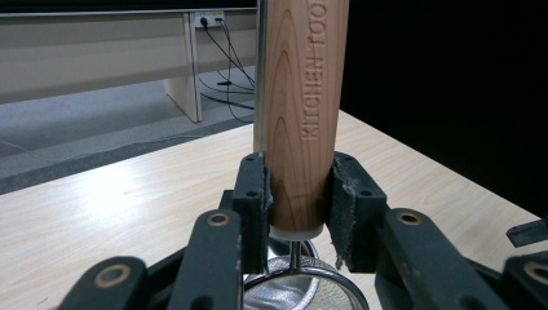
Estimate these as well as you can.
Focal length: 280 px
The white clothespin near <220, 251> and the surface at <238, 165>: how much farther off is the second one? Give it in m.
not visible
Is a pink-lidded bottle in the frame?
no
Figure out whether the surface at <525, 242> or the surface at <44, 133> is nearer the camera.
surface at <525, 242>
